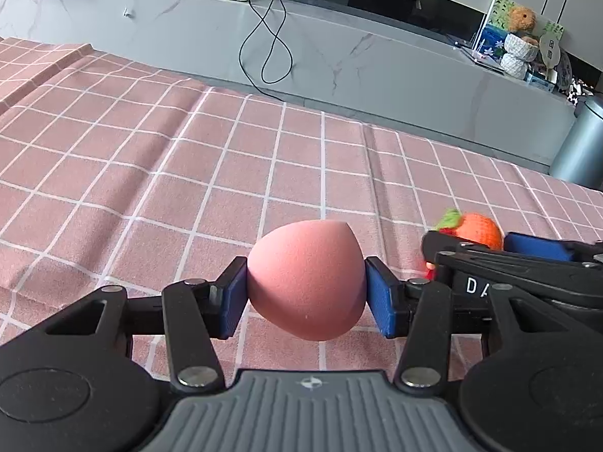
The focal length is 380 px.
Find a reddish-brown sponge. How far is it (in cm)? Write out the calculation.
Position in the image: (307, 268)
Edges: (247, 280), (365, 280)
Apparent size = 365 - 247 = 118 px
Real size ~ 4.0 cm
Depth = focal length * real size / apparent size = 380 * 4.0 / 118 = 12.9 cm
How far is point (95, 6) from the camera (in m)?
1.200
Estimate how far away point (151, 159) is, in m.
0.258
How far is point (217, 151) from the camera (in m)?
0.286
